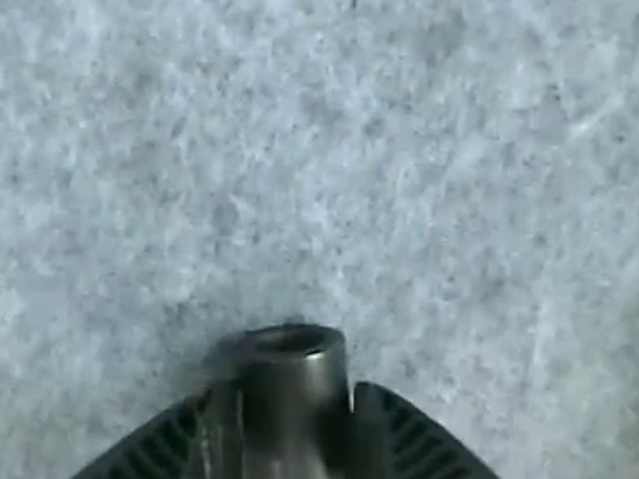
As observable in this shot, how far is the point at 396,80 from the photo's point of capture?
0.128 m

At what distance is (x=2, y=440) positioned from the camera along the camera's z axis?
0.131m

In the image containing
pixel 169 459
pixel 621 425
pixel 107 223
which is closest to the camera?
pixel 169 459

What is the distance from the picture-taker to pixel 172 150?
0.125 m

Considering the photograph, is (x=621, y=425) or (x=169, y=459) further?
(x=621, y=425)

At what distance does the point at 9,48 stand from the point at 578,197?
0.098 m

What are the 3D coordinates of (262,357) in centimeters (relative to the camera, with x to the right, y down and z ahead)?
(-0.8, 1.7, 11.1)

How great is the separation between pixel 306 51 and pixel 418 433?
6.3cm

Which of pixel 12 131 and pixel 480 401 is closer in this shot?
pixel 12 131

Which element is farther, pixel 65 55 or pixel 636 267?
pixel 636 267

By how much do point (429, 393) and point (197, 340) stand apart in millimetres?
44

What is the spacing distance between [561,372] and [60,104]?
0.101 metres

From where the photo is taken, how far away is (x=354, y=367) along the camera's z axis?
13.8 cm

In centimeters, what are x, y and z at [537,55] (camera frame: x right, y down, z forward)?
(3.7, -3.2, 13.1)

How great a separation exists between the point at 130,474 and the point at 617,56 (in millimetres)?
104

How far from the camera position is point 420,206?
5.26 inches

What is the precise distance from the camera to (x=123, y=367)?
13.2cm

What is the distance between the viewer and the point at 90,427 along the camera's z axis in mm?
133

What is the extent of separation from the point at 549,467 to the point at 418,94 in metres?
0.077

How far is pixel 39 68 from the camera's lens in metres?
0.120

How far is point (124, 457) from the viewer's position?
0.334 feet

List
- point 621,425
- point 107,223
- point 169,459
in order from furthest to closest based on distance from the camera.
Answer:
point 621,425 → point 107,223 → point 169,459

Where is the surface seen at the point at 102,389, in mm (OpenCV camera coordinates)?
(-37, 26, 132)
